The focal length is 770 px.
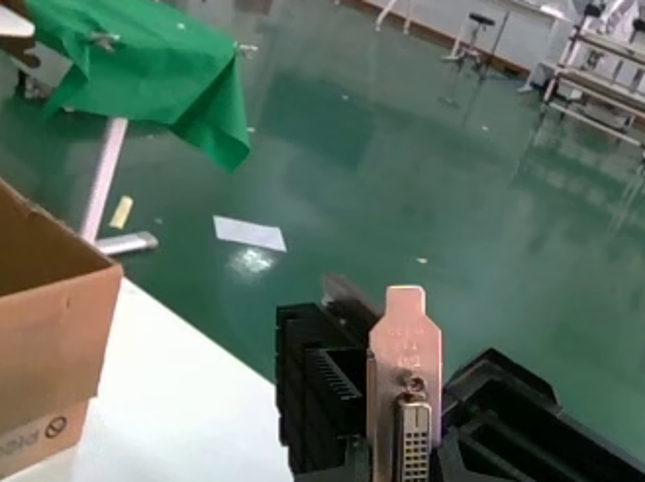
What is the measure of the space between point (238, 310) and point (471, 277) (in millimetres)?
1121

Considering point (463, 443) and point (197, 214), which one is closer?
point (463, 443)

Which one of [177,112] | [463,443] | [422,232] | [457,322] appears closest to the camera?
[463,443]

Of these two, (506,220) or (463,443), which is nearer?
(463,443)

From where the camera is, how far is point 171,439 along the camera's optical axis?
674 mm

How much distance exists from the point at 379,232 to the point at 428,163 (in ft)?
3.906

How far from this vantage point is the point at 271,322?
2.297 metres

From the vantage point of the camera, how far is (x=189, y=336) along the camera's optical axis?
32.23 inches

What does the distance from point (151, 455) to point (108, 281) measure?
0.566 feet

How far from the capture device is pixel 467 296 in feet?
9.390

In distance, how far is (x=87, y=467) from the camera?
2.029 feet

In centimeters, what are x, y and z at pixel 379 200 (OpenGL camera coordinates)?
(26.0, 18.5, -348.2)

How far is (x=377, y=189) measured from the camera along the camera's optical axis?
3608 mm

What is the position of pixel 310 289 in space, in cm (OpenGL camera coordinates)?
(-3.6, -15.4, -254.5)

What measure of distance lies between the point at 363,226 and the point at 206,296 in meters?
1.016

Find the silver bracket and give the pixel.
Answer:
(402,430)

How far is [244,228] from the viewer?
2.796 metres

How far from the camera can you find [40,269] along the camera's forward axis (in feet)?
2.047
